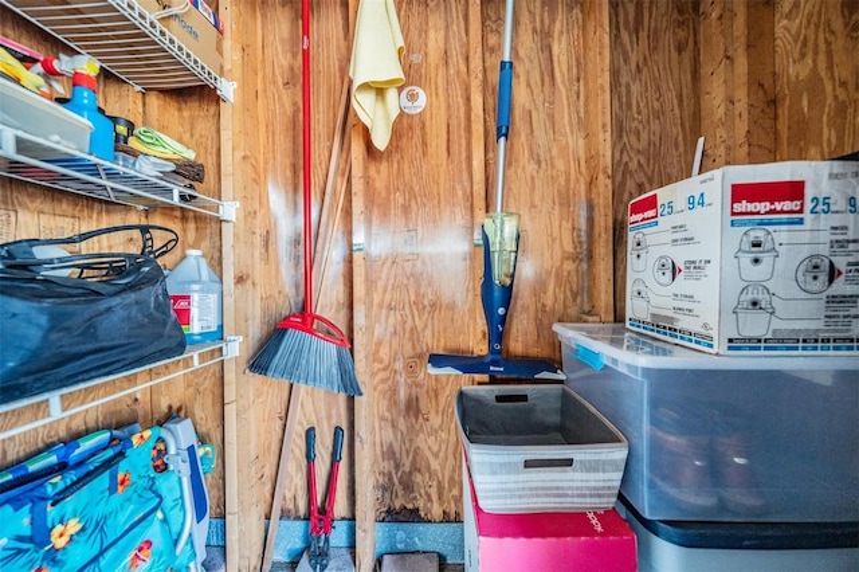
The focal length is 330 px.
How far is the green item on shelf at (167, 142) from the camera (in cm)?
77.7
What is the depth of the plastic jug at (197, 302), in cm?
88.6
